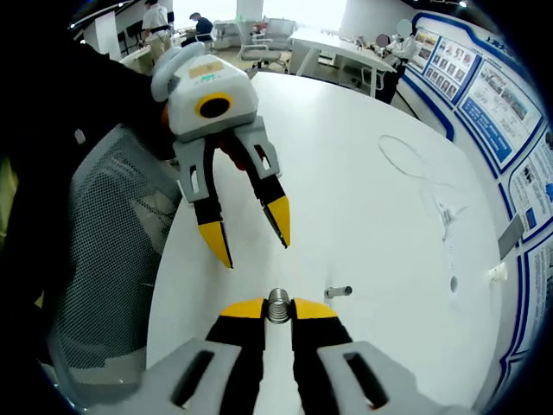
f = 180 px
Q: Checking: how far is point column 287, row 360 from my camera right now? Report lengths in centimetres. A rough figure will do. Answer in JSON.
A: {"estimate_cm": 19}
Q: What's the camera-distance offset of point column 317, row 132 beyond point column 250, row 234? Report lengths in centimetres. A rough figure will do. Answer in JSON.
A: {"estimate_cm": 12}
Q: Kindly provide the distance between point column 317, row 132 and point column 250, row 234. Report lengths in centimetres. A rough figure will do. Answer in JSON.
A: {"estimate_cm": 28}
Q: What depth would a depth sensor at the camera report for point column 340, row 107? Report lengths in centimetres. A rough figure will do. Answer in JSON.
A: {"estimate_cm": 46}
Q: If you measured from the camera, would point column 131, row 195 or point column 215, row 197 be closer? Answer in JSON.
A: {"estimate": "point column 215, row 197"}
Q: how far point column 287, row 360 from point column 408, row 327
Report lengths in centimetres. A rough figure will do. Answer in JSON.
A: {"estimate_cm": 22}
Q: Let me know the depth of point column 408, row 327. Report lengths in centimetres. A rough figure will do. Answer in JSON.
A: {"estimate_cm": 21}
